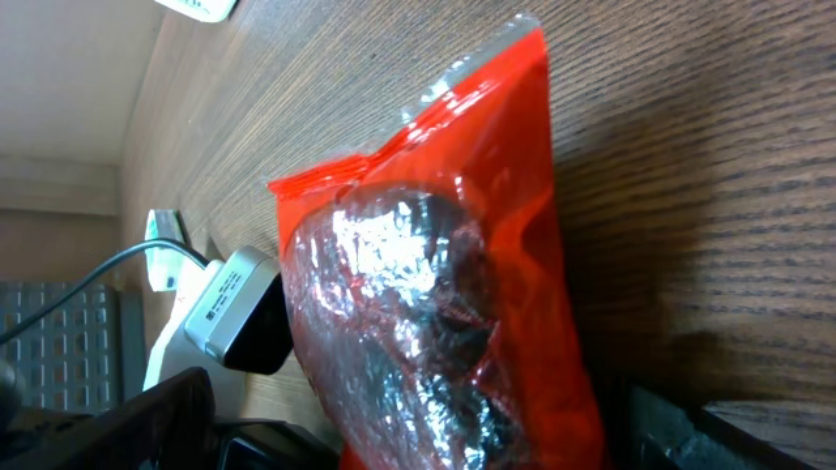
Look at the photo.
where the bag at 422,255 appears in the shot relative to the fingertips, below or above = above
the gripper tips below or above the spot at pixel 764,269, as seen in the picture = below
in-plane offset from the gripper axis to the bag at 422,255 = 0.2cm to the right / 3.3cm up
